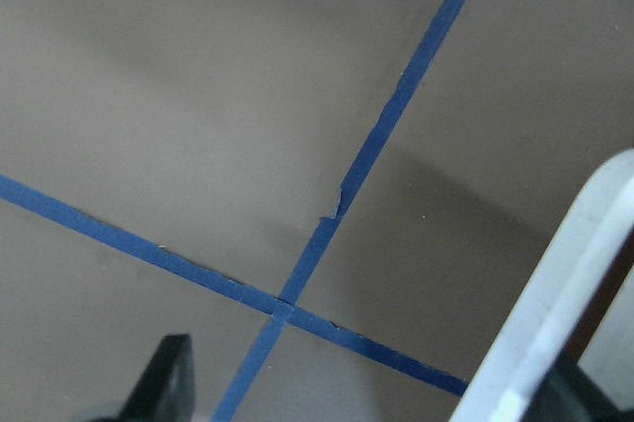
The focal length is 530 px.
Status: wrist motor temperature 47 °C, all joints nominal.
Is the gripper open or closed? Can't tell for certain
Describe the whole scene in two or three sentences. The view shows a plain greyish surface marked with blue lines that cross each other. A blurry, pale, rounded edge of some object fills the lower right, with dark and brownish areas beside it. A dark, out-of-focus shape also pokes in at the bottom left.
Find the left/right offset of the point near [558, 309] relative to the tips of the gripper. 54 millimeters right.
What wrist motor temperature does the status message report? The wrist motor temperature is reported as 47 °C.
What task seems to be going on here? Unclear from this view
